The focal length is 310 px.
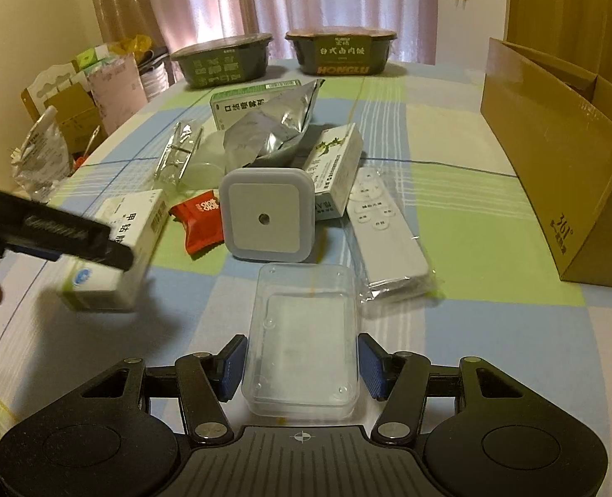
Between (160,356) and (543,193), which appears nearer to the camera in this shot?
(160,356)

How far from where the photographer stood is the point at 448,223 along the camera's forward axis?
0.799 feet

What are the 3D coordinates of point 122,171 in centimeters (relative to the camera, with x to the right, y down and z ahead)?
(-24.8, -10.9, 36.3)

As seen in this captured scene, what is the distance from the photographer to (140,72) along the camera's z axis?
3.818ft

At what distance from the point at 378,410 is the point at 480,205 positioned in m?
0.214

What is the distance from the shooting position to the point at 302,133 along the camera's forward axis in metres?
0.264

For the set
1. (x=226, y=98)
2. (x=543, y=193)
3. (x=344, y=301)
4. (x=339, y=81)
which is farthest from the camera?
(x=339, y=81)

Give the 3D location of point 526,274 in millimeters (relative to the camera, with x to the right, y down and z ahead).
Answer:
(173, 18, 199)

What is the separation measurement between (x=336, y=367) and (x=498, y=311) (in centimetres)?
13.4

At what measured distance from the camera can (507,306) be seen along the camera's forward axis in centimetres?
18.3

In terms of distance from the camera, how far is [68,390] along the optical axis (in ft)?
0.523

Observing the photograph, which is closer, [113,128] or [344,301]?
[344,301]

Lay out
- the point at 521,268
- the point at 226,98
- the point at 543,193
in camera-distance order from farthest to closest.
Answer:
the point at 226,98
the point at 543,193
the point at 521,268

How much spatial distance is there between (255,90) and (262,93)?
0.035 ft

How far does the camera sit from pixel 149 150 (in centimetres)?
39.1

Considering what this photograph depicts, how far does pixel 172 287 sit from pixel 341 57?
50.1 centimetres

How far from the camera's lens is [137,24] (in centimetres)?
125.0

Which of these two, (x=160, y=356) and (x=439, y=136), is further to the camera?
(x=439, y=136)

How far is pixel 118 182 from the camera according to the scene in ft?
1.128

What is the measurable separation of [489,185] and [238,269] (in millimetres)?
259

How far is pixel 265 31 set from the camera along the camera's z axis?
49.76 inches

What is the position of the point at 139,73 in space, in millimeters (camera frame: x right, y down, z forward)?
(-777, -838, 1142)

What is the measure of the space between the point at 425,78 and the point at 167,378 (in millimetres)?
642
